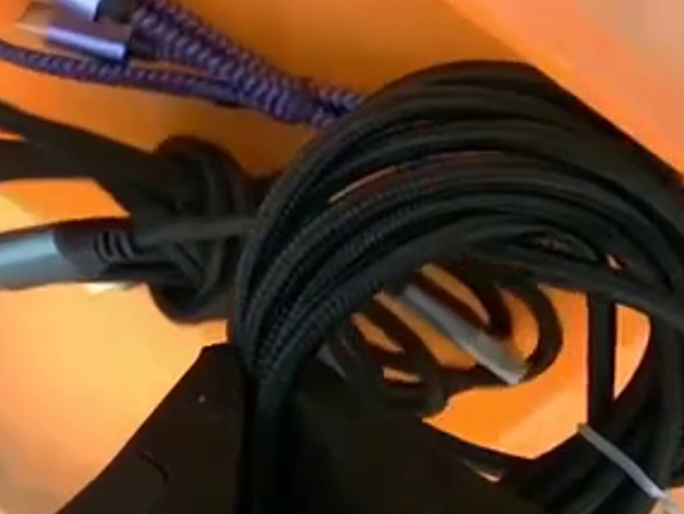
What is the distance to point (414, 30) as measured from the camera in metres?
0.15

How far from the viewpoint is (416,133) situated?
0.11 meters

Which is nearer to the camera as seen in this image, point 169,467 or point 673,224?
point 169,467

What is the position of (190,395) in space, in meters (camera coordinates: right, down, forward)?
(-0.017, 0.015, 0.085)

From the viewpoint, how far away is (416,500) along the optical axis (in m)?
0.07

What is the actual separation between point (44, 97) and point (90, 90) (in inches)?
0.44

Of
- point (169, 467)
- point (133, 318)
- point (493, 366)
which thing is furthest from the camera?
point (133, 318)

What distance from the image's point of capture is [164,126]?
0.522ft

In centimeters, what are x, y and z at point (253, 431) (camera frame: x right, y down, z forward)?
(-1.1, 2.1, 9.3)

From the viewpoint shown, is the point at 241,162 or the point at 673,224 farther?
the point at 241,162

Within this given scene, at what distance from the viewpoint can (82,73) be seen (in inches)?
5.80

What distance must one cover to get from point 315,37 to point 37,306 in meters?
0.10

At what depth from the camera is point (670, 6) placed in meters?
0.14

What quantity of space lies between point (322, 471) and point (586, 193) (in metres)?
0.05

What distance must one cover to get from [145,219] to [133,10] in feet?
0.13

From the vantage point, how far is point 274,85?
0.475 ft

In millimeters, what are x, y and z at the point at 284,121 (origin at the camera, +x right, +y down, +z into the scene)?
(-11, -26, 148)

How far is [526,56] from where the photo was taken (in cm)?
14.6

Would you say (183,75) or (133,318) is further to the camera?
(133,318)

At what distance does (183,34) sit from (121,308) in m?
0.07

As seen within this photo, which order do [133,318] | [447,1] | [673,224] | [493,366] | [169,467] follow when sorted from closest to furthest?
[169,467]
[673,224]
[447,1]
[493,366]
[133,318]

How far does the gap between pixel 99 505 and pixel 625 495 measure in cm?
8.9

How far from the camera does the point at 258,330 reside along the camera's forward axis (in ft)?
0.32
